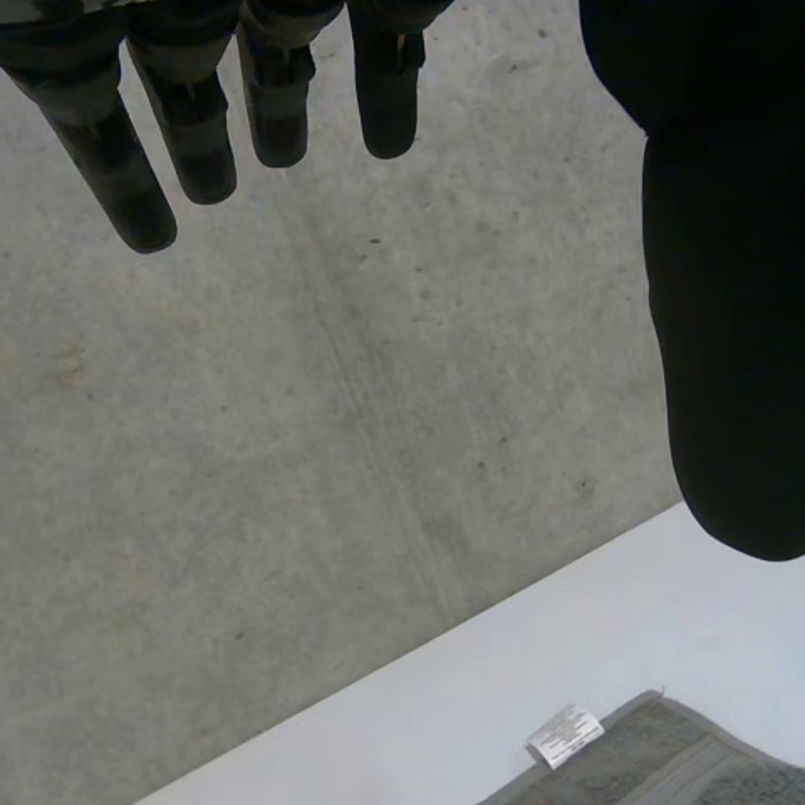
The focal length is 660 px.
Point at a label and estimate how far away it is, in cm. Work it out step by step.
Position in the image: (562, 735)
Endpoints: (535, 757), (592, 714)
Size in pixels = √((592 - 535)² + (757 - 714)²) = 71 px
Real size ≈ 4.9 cm
Depth = focal length · real size / size in pixels = 660 · 4.9 / 71 = 45.5 cm
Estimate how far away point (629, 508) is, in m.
0.806
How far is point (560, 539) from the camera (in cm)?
77.5
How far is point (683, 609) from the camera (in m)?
0.584
